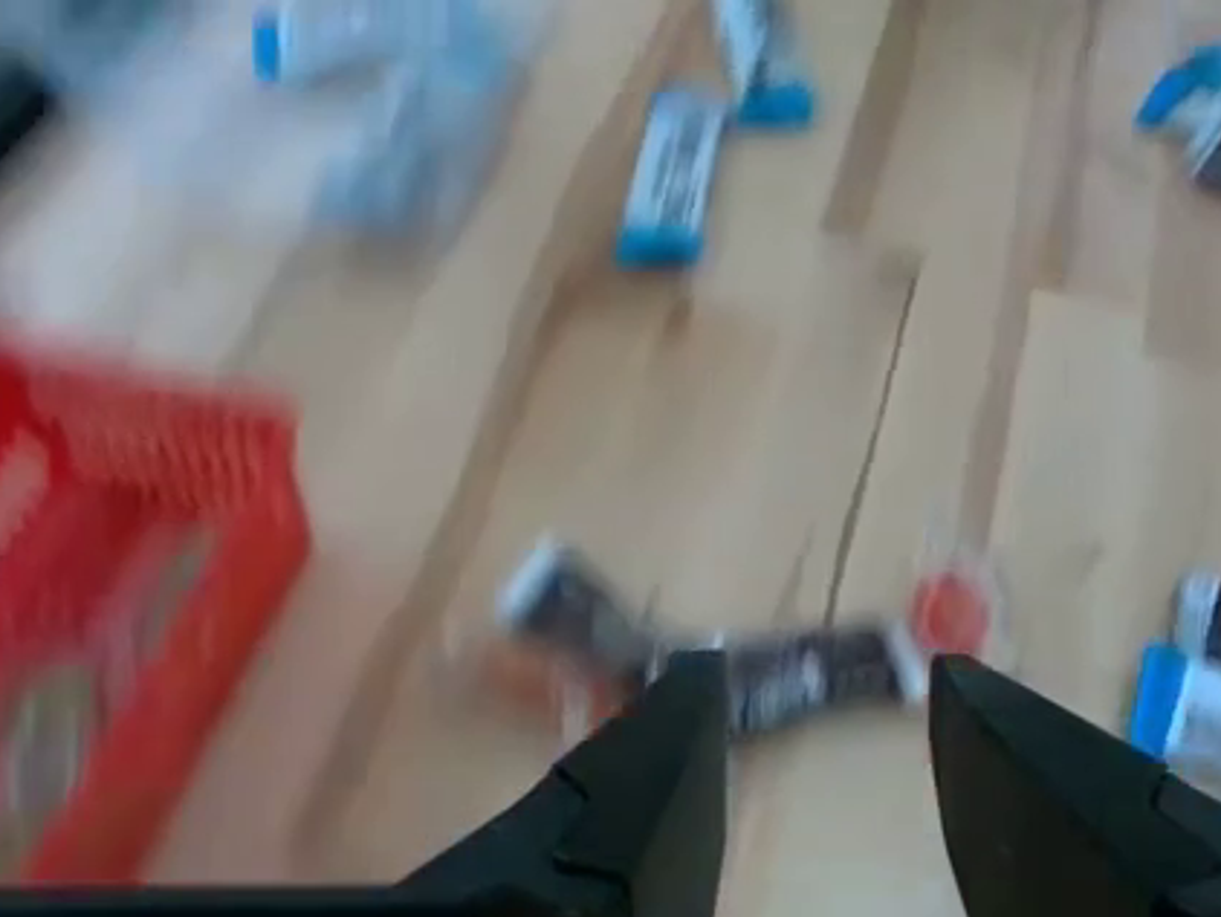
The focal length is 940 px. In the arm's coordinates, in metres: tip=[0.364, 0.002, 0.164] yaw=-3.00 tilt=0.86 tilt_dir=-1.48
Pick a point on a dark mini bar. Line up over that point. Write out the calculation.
Dark mini bar: at (797, 672)
Spot straight below the gripper: (749, 902)
Gap right in the image: about 0.013 m
Gap up in the image: about 0.061 m
Image right, in the arm's axes = (cos(yaw), sin(yaw)) = (cos(-3.00), sin(-3.00)) = (-0.990, -0.141)
Image up, in the arm's axes = (-sin(yaw), cos(yaw)) = (0.141, -0.990)
Move = gap right * image right + gap up * image up = 0.013 * (-0.990, -0.141) + 0.061 * (0.141, -0.990) = (-0.004, -0.062) m
Goal = tip + move = (0.364, 0.002) + (-0.004, -0.062) = (0.360, -0.060) m
Distance to move = sqrt((-0.004)^2 + (-0.062)^2) = 0.062 m
Lined up before moving (within 0.02 m)? 0.062 >= 0.02, so no
